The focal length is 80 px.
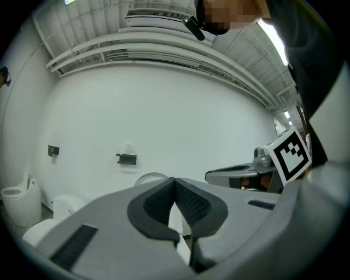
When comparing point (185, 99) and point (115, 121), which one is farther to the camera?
point (185, 99)

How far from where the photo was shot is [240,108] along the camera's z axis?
4.760 ft

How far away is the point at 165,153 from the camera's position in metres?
0.879

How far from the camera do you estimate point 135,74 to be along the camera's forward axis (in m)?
1.066

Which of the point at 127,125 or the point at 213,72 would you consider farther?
the point at 213,72

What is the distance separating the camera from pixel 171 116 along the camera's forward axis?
1.014 meters

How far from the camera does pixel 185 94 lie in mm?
1164

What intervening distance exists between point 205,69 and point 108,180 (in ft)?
8.095

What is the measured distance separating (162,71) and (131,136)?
123.8 centimetres

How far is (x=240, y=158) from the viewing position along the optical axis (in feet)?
3.634

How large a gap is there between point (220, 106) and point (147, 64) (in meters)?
1.544

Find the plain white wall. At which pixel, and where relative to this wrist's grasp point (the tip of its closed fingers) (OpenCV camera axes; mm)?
(164, 104), offset (-132, -494, 924)

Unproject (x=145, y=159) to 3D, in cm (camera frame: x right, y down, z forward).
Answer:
(-29.7, 22.6, 81.5)

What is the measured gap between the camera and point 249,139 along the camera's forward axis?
127.4 centimetres

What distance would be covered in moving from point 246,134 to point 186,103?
50.94 inches

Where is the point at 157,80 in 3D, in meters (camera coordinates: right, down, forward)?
(-0.268, -0.912, 1.122)

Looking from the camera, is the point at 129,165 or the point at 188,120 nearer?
the point at 129,165

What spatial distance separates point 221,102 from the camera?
1.330 m
